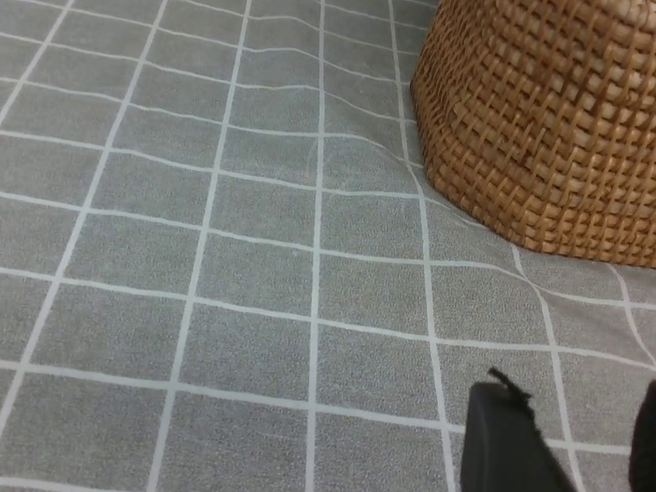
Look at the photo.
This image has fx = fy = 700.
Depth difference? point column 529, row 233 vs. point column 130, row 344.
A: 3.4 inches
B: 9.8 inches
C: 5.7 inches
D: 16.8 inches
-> A
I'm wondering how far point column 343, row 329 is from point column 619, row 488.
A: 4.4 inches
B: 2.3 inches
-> A
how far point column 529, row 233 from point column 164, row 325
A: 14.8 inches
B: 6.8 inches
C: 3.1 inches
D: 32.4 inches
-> B
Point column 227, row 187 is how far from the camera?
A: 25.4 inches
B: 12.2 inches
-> B
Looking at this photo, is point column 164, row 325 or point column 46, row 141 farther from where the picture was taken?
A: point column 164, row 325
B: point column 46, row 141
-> B
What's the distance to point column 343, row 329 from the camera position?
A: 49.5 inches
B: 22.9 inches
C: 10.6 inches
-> C
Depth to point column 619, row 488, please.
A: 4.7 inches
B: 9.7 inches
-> B
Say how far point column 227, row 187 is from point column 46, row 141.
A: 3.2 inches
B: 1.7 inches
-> A
